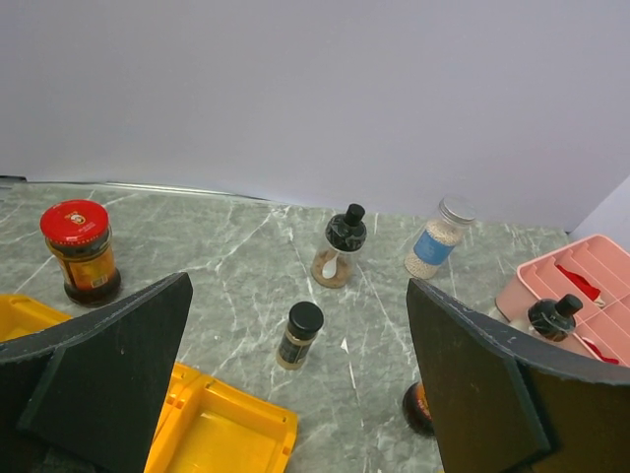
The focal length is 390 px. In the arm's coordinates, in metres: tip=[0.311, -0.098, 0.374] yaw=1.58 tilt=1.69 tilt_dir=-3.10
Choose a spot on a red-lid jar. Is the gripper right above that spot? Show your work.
Red-lid jar: at (81, 251)
Where the gripper would land: below the picture
Gap right in the picture ~ -0.200 m
Gap up in the picture ~ 0.196 m
Picture right, in the arm's axes = (cos(yaw), sin(yaw)) = (cos(1.58), sin(1.58)) = (-0.009, 1.000)
Picture up, in the arm's axes = (-sin(yaw), cos(yaw)) = (-1.000, -0.009)
Move = gap right * picture right + gap up * picture up = -0.200 * (-0.009, 1.000) + 0.196 * (-1.000, -0.009) = (-0.194, -0.202) m
New position = tip + move = (0.311, -0.098) + (-0.194, -0.202) = (0.117, -0.300) m
Length of the move = sqrt((-0.194)**2 + (-0.202)**2) = 0.280 m
Lined up (within 0.02 m)? 0.280 >= 0.02, so no
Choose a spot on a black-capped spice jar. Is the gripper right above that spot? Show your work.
Black-capped spice jar: at (298, 335)
Where the gripper would land: below the picture
Gap right in the picture ~ 0.053 m
Gap up in the picture ~ 0.149 m
Picture right, in the arm's axes = (cos(yaw), sin(yaw)) = (cos(1.58), sin(1.58)) = (-0.009, 1.000)
Picture up, in the arm's axes = (-sin(yaw), cos(yaw)) = (-1.000, -0.009)
Move = gap right * picture right + gap up * picture up = 0.053 * (-0.009, 1.000) + 0.149 * (-1.000, -0.009) = (-0.149, 0.052) m
New position = tip + move = (0.311, -0.098) + (-0.149, 0.052) = (0.162, -0.046) m
Length of the move = sqrt((-0.149)**2 + 0.052**2) = 0.158 m
Lined up (within 0.02 m)? 0.158 >= 0.02, so no
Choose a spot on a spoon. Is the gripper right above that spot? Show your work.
Spoon: at (330, 267)
Where the gripper would land: below the picture
Gap right in the picture ~ 0.104 m
Gap up in the picture ~ 0.299 m
Picture right, in the arm's axes = (cos(yaw), sin(yaw)) = (cos(1.58), sin(1.58)) = (-0.009, 1.000)
Picture up, in the arm's axes = (-sin(yaw), cos(yaw)) = (-1.000, -0.009)
Move = gap right * picture right + gap up * picture up = 0.104 * (-0.009, 1.000) + 0.299 * (-1.000, -0.009) = (-0.300, 0.101) m
New position = tip + move = (0.311, -0.098) + (-0.300, 0.101) = (0.011, 0.003) m
Length of the move = sqrt((-0.300)**2 + 0.101**2) = 0.317 m
Lined up (within 0.02 m)? 0.317 >= 0.02, so no
